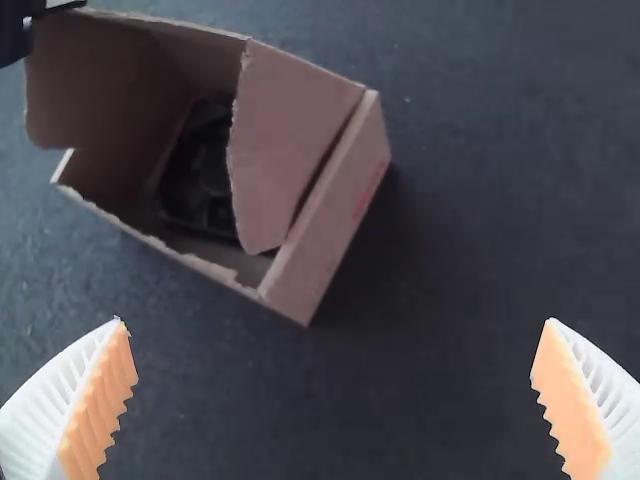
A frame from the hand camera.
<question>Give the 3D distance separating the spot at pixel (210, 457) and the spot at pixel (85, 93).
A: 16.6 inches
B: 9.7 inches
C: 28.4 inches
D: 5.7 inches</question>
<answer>B</answer>
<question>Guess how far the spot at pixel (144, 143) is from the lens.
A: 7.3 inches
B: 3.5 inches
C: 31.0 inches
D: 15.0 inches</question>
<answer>D</answer>
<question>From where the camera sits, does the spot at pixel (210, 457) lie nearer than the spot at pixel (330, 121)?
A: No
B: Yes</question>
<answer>A</answer>
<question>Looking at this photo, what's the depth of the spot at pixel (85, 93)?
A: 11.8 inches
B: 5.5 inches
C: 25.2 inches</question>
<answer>A</answer>
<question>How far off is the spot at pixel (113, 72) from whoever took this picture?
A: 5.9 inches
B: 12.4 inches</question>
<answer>B</answer>
